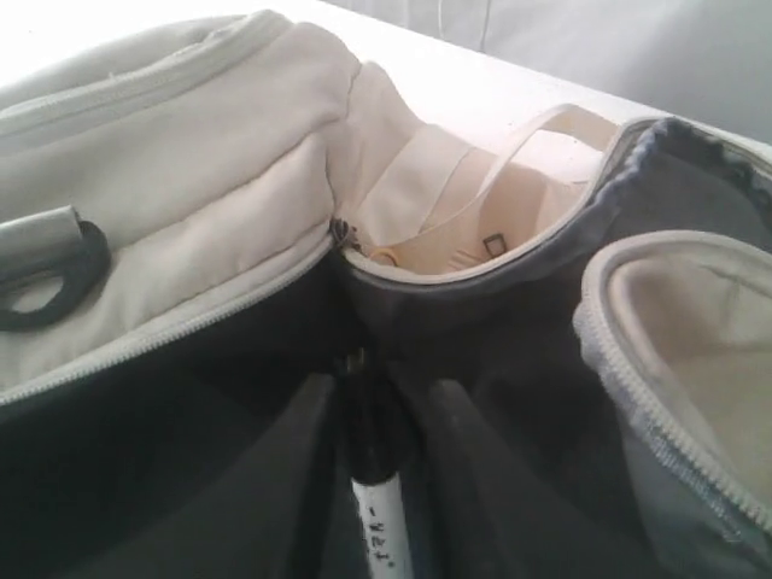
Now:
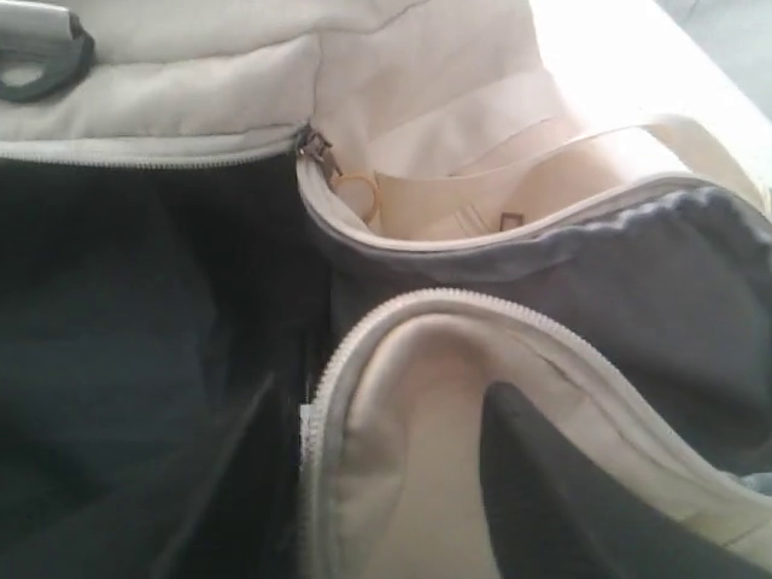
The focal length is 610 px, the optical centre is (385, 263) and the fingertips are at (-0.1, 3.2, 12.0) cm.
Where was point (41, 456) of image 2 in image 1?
out of view
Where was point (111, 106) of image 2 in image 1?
[162, 277]
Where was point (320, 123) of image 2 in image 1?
[339, 213]
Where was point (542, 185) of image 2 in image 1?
[498, 207]
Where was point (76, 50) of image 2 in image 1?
[93, 243]
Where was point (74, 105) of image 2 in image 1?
[118, 296]
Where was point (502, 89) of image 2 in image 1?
[414, 150]
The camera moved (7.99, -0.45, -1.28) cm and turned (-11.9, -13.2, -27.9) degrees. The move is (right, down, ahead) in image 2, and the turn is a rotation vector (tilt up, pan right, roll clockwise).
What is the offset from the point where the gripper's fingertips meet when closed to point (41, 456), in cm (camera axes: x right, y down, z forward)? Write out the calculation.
Match in image 1: out of view, so can't triangulate
Depth by eye ~ 24.7 cm
Right of the camera ~ -13.7 cm
Down from the camera ~ 7.7 cm
From the fingertips = (right, down, depth) - fingertips = (-13.7, 7.7, 24.7) - (-0.1, 3.2, 12.0) = (-13.6, 4.5, 12.7) cm
Between the fingers? no
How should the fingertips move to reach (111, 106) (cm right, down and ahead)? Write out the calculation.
Match in image 1: (162, 277)
Lens distortion: small
Without the rotation = (162, 277) rotated by (11.9, 13.2, 27.9) degrees = (351, 84)
Disparity in x = 351 - 111 = 240 px
Pixels from centre = 351 - 385 = -34 px
Depth = (focal length * move right - pixels from centre * move ahead) / disparity = (610 * 7.99 - (-34) * (-1.28)) / 240 = (4873.9 - 43.52) / 240 = 4830.38 / 240 = 20.1 cm
Right of the camera = (x - centre x) * depth / focal length = (111 - 385) * 20.1 / 610 = -9.0 cm
Down from the camera = (y - centre y) * depth / focal length = (106 - 263) * 20.1 / 610 = -5.2 cm
From the fingertips = (right, down, depth) - fingertips = (-9.0, -5.2, 20.1) - (-0.1, 3.2, 12.0) = (-8.9, -8.4, 8.1) cm
Between the fingers? no
